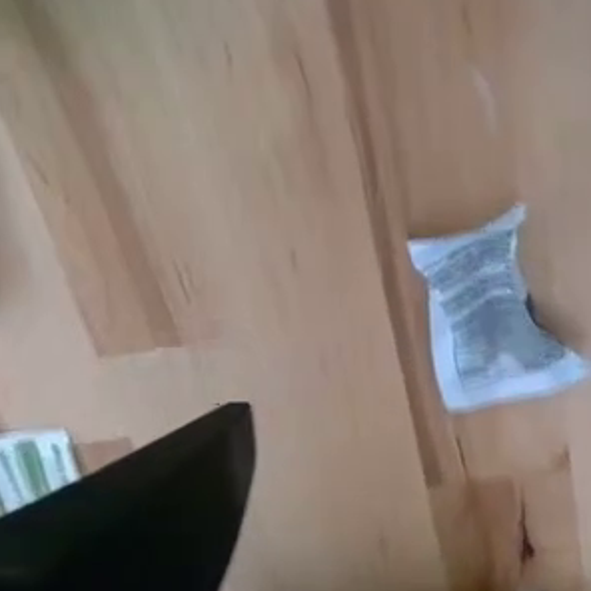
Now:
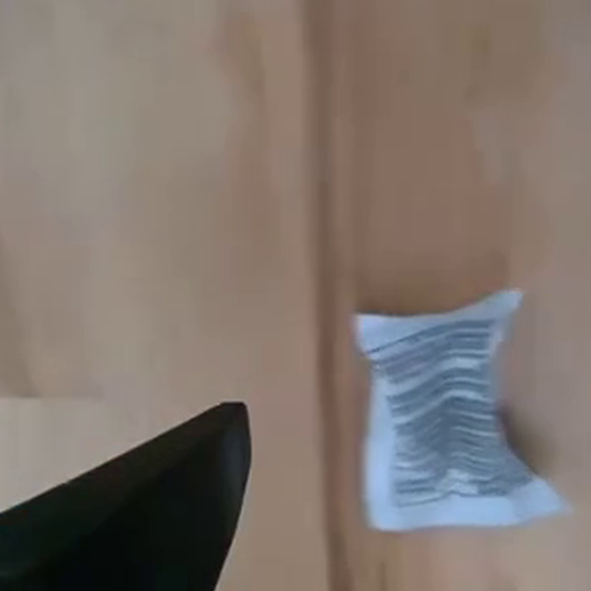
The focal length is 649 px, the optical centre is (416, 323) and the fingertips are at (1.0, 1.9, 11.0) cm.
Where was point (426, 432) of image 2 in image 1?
[475, 326]
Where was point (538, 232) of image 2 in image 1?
[534, 155]
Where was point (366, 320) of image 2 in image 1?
[414, 246]
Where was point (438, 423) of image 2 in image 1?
[483, 318]
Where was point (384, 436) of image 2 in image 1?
[444, 334]
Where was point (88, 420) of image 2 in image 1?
[220, 356]
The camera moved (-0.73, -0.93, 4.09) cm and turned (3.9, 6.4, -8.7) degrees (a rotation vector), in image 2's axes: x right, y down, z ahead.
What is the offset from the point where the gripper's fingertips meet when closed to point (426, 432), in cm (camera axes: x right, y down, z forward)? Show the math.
In image 1: (475, 326)
Lens distortion: small
Corrected for the turn = (475, 326) rotated by (-3.9, -6.4, 8.7) degrees = (398, 373)
Shift in y = 373 − 432 = -59 px
Pixels from centre = 373 − 323 = 50 px
Depth = (focal length × move down − pixels from centre × move ahead) ÷ shift = (649 × (-0.93) − 50 × 4.09) ÷ (-59) = (-603.57 − 204.5) ÷ (-59) = -808.07 ÷ (-59) = 13.7 cm
Right of the camera = (x − centre x) × depth ÷ focal length = (426 − 416) × 13.7 ÷ 649 = 0.2 cm
Down from the camera = (y − centre y) × depth ÷ focal length = (432 − 323) × 13.7 ÷ 649 = 2.3 cm
Offset = (right, down, depth) − fingertips = (0.2, 2.3, 13.7) − (1.0, 1.9, 11.0) = (-0.8, 0.4, 2.7) cm
Between the fingers? no
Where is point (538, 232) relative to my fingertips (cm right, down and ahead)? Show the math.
In image 1: (534, 155)
Lens distortion: small
Corrected for the turn = (534, 155) rotated by (-3.9, -6.4, 8.7) degrees = (479, 217)
Shift in x = 479 − 538 = -59 px
Pixels from centre = 479 − 416 = 63 px
Depth = (focal length × move right − pixels from centre × move ahead) ÷ shift = (649 × (-0.73) − 63 × 4.09) ÷ (-59) = (-473.77 − 257.67) ÷ (-59) = -731.44 ÷ (-59) = 12.4 cm
Right of the camera = (x − centre x) × depth ÷ focal length = (538 − 416) × 12.4 ÷ 649 = 2.3 cm
Down from the camera = (y − centre y) × depth ÷ focal length = (232 − 323) × 12.4 ÷ 649 = -1.7 cm
Offset = (right, down, depth) − fingertips = (2.3, -1.7, 12.4) − (1.0, 1.9, 11.0) = (1.3, -3.6, 1.4) cm
Between the fingers? no
